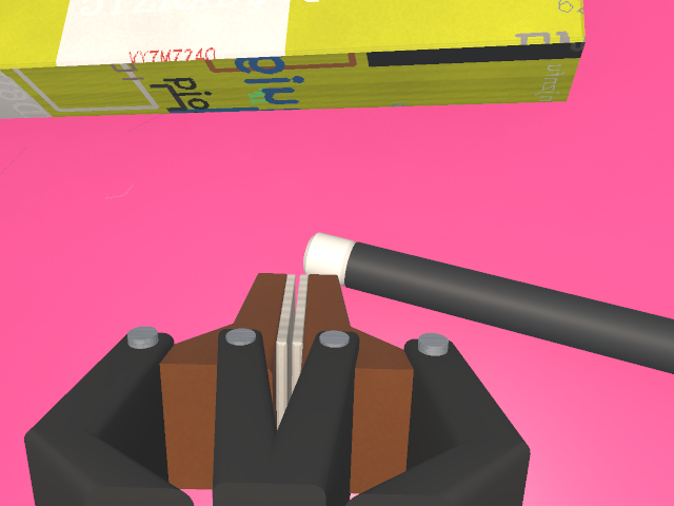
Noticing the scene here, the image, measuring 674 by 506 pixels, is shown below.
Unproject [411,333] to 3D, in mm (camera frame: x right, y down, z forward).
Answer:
(17, 18, 149)

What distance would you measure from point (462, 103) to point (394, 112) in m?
0.017

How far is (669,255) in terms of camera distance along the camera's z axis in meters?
0.146

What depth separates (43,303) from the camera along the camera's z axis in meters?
0.165

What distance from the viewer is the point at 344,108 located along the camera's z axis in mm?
169

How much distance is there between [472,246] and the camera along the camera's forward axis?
0.153 m

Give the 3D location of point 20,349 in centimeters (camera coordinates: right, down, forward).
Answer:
(-7.9, 2.4, 16.2)

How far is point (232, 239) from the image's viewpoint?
163 millimetres

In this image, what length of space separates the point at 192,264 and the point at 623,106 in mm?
110

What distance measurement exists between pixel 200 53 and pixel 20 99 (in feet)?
0.190

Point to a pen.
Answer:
[537,311]

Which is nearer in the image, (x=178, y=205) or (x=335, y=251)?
(x=335, y=251)

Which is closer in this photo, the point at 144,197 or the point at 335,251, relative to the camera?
the point at 335,251

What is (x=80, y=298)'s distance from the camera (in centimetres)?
16.4

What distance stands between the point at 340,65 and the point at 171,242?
0.197 ft

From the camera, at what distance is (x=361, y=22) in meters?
0.148

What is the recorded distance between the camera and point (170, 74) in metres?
0.159
